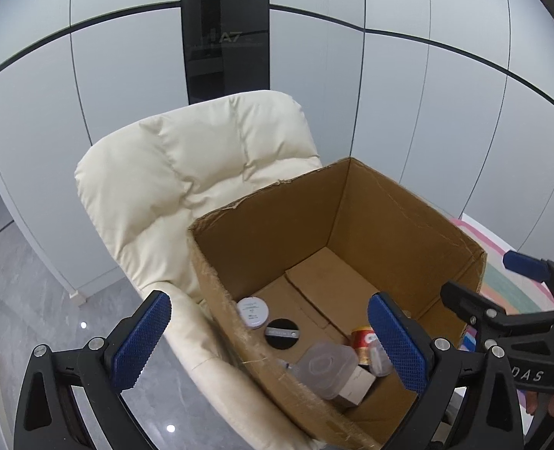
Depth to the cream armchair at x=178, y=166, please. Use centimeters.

Its depth is about 38.7 centimeters.

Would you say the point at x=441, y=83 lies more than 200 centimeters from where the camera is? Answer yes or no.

No.

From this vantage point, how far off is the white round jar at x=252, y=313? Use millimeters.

Depth: 370 millimeters.

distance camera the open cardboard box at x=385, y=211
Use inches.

It's roughly 14.3 inches from the lens.

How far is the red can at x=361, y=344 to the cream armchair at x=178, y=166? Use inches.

16.7 inches or so.

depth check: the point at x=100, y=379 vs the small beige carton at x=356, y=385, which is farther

The farther one is the small beige carton at x=356, y=385.

